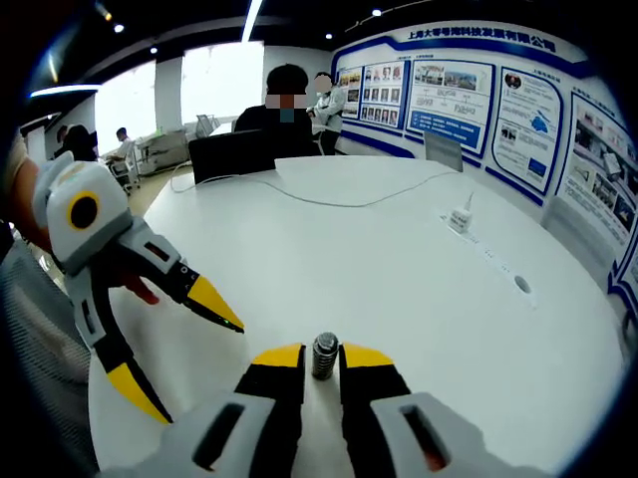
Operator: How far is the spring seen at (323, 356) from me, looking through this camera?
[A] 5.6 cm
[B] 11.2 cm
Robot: B
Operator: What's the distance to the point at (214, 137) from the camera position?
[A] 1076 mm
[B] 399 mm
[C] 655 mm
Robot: B
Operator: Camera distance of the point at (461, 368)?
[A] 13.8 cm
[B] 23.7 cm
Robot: A
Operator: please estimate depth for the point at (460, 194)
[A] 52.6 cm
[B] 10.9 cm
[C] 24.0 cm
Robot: A
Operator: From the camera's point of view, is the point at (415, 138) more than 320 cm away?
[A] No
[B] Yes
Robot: A
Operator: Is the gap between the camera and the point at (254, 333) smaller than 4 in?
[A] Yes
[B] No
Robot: B
